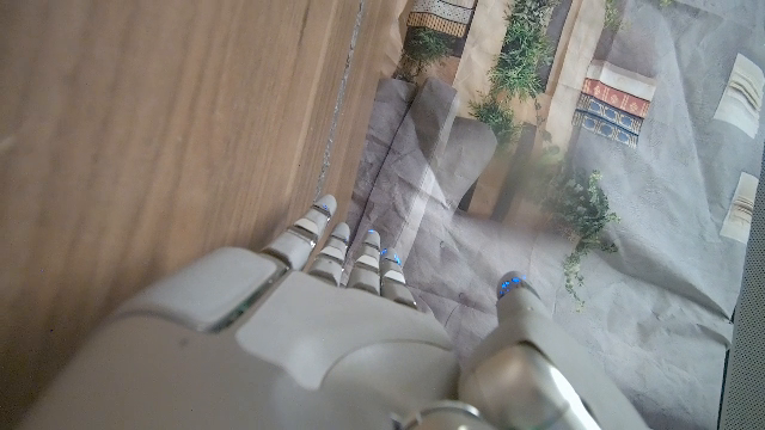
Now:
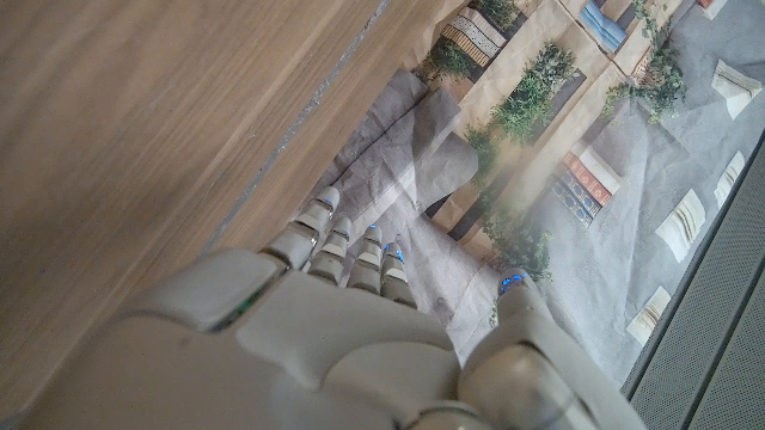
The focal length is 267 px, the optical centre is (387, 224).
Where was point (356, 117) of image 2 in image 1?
[359, 146]
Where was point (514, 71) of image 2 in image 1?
[496, 24]
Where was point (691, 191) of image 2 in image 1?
[739, 56]
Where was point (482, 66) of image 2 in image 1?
[461, 36]
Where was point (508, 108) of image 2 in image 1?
[504, 65]
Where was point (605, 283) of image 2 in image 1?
[677, 196]
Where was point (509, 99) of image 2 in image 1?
[502, 56]
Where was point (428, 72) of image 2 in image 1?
[410, 69]
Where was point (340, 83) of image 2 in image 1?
[339, 131]
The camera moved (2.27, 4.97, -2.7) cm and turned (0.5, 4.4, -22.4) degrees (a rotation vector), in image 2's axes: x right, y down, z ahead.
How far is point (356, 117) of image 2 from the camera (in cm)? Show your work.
Same point in image 1: (359, 146)
Lens distortion: small, but non-square pixels can throw off triangulation
Depth: about 52.0 cm
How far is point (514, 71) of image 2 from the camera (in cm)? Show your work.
Same point in image 1: (496, 24)
Lens distortion: small, but non-square pixels can throw off triangulation
Depth: about 59.9 cm
